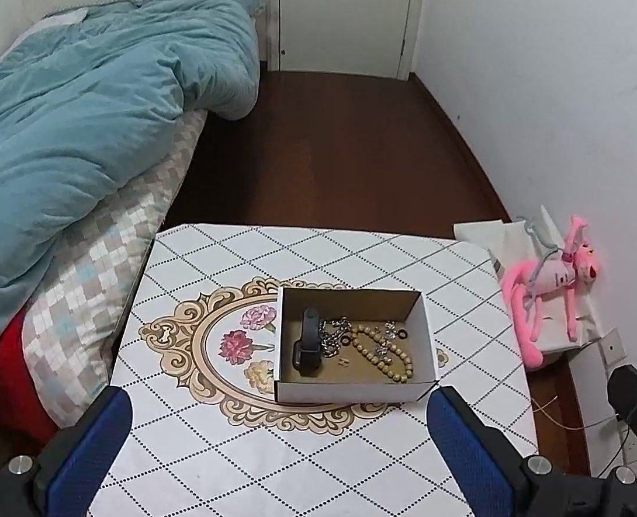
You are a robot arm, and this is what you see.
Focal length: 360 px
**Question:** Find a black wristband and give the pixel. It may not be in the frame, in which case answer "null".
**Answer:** (308, 346)

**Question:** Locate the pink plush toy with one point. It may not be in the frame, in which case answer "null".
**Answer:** (554, 284)

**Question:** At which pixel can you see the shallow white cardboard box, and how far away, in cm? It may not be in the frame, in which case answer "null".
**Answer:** (356, 391), 36.7 centimeters

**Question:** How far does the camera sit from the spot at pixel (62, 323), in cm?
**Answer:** Around 38.8 centimeters.

